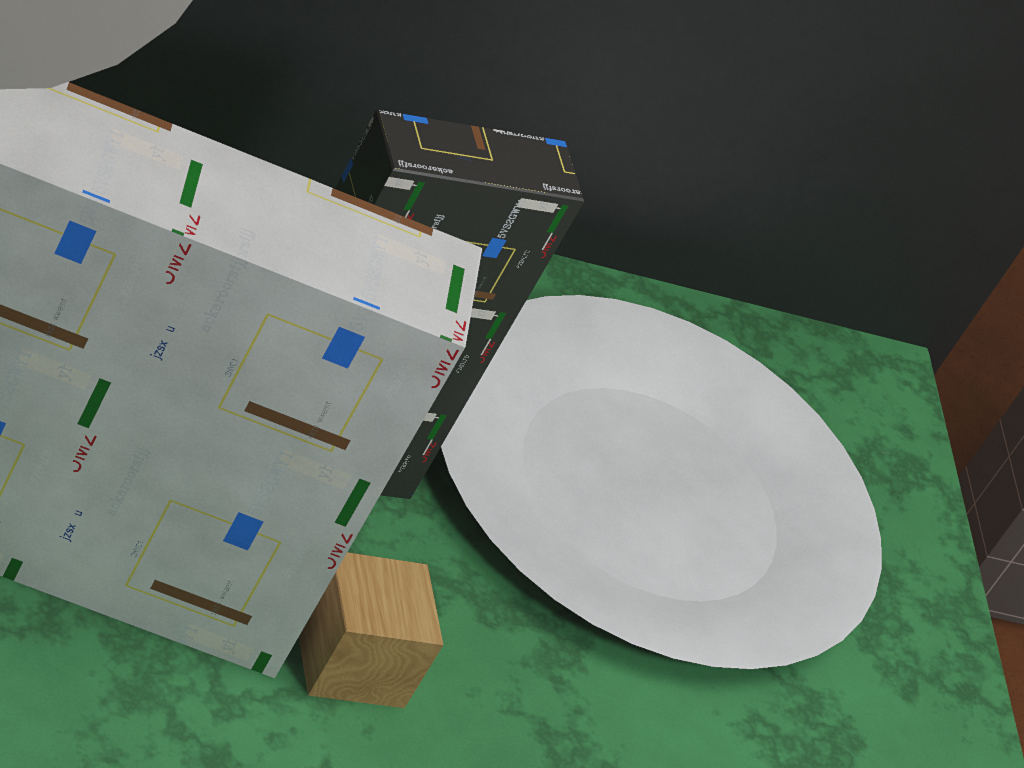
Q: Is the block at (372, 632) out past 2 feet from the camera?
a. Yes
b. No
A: a
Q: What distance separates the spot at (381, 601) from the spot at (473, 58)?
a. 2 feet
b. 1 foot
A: b
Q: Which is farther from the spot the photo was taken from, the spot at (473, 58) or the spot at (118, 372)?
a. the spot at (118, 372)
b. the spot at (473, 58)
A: b
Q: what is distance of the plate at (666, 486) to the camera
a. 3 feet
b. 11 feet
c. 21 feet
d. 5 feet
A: d
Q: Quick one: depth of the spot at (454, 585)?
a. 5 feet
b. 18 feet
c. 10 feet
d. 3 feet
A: a
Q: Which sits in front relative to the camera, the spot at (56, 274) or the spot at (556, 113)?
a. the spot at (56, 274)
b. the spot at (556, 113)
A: a
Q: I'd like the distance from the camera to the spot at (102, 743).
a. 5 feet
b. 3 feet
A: a
